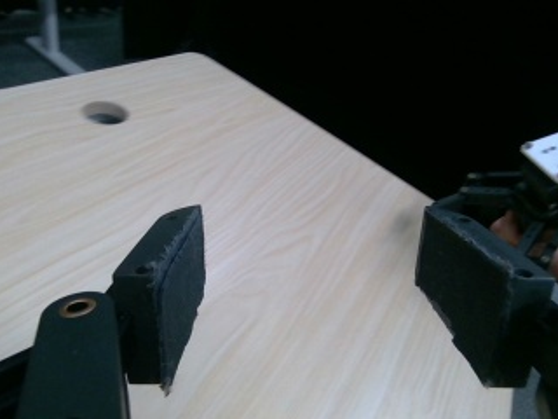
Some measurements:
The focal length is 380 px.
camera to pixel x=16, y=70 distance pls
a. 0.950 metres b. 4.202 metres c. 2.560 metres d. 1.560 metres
d.
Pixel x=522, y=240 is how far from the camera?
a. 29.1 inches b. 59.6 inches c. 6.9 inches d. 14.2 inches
d.
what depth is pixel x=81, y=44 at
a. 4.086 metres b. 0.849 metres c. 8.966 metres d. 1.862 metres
d.
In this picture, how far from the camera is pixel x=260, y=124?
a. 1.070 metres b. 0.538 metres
b.
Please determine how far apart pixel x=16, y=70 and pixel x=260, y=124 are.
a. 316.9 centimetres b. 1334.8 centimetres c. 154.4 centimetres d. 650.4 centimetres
c.
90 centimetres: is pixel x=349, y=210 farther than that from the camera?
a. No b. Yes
a.
